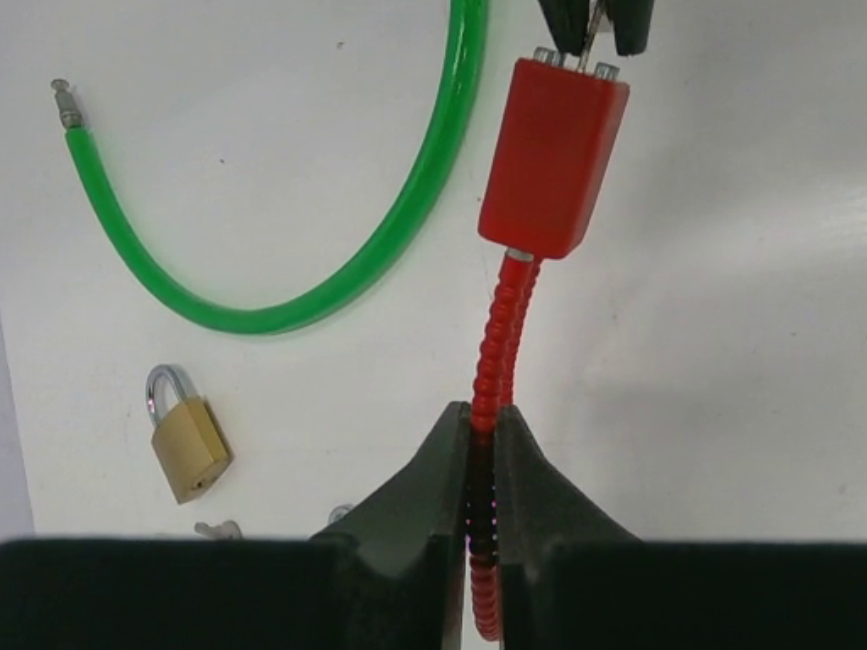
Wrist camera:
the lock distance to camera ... 339 mm
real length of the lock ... 75 mm
